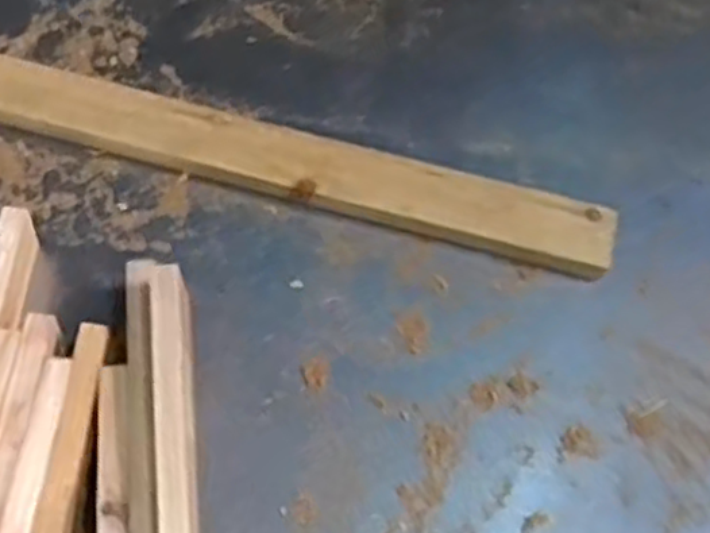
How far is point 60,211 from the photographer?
2.159ft

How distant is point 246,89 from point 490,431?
32.9 cm

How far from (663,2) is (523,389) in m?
0.40

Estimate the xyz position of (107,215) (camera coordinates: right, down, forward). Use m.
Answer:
(-0.183, -0.038, 0.660)

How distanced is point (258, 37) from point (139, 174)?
0.547 feet

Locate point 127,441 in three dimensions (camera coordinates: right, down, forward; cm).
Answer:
(-13.5, 10.4, 52.6)

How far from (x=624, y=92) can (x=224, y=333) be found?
37.7cm

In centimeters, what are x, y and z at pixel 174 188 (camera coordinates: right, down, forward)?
(-13.5, -5.9, 67.7)

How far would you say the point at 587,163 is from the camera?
0.72m

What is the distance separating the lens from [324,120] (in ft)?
2.41

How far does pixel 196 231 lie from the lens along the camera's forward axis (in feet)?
2.17

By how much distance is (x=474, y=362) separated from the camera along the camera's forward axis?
2.092 feet

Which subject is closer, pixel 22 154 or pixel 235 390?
pixel 235 390

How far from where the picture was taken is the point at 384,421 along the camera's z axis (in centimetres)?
60.8

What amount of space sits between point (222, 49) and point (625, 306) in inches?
14.65

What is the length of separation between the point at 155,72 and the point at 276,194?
0.515 ft

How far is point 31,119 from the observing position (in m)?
0.67

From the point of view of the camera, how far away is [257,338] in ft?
2.05

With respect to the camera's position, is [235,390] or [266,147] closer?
[235,390]

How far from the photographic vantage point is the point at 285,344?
24.65 inches
